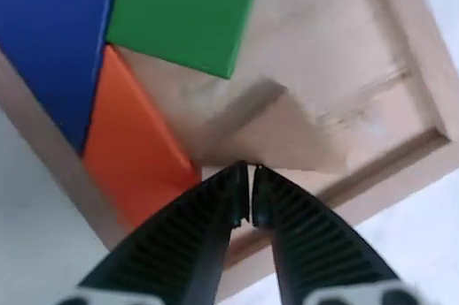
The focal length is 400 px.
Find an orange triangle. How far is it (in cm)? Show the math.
Location: (136, 152)
Edge pixels: (83, 163), (158, 110)
Size in pixels = √((158 − 83)² + (163 − 110)²) = 92 px
True size ≈ 2.6 cm
Distance = focal length × true size / size in pixels = 400 × 2.6 / 92 = 11.3 cm
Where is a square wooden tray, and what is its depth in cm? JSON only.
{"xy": [418, 89], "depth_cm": 12.8}
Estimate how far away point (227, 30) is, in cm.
11.1
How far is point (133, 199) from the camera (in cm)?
11.9
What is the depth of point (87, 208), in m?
0.118
